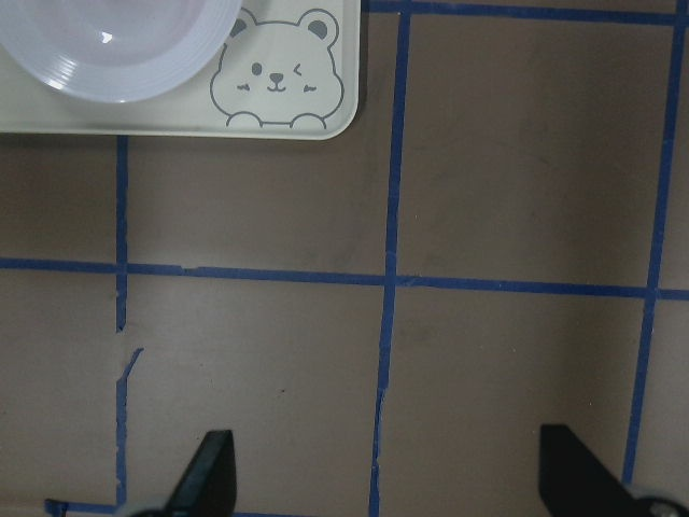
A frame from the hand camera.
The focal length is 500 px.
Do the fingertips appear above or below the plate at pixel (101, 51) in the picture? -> below
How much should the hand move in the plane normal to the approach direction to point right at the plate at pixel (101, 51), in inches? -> left by 8.8 inches / up by 8.3 inches
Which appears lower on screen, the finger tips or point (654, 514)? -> point (654, 514)
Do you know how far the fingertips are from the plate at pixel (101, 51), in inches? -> 16.7 inches
